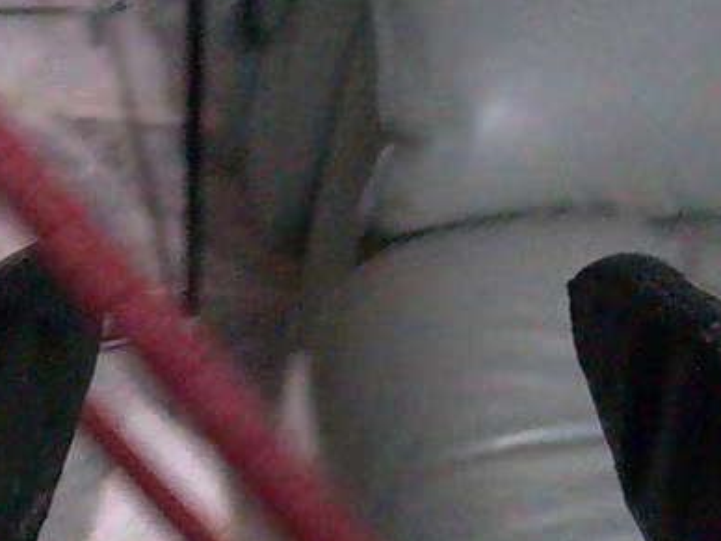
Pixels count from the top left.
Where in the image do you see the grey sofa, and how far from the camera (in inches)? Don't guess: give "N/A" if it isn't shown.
[556, 106], 19.0in

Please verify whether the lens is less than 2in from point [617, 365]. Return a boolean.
False

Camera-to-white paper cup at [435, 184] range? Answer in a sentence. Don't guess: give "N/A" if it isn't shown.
N/A

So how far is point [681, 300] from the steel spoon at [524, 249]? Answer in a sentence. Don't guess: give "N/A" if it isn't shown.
N/A

